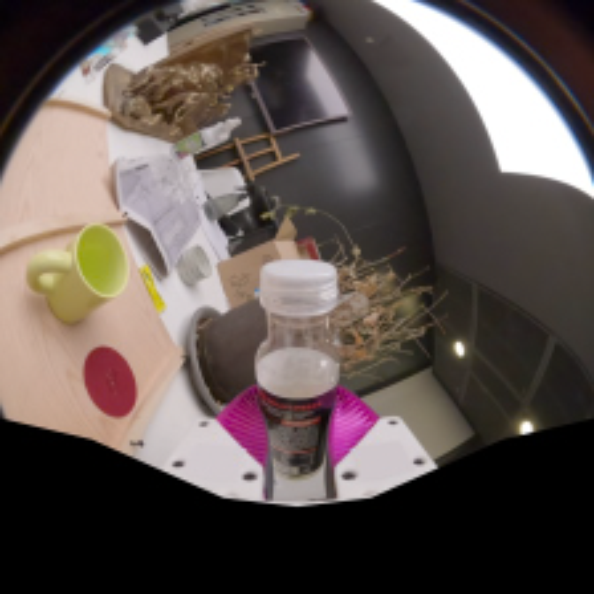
how far away is pixel <216, 107> from the camera in this shot
Measure in cm. Its depth is about 62.0 cm.
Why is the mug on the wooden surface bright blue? The mug isn't blue; it's yellow-green.
farther from camera: the red round coaster at <110, 380> than pixel <364, 226>? No
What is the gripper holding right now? It is holding a clear bottle with a white cap and a dark label.
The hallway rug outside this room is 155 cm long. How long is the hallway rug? 155 cm
If you measured straight from the red round coaster at <110, 380> to pixel <218, 449> with a ruler, what would you get (cm)? It comes to 23.9 cm.
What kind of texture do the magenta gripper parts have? Ridged, with fine parallel lines
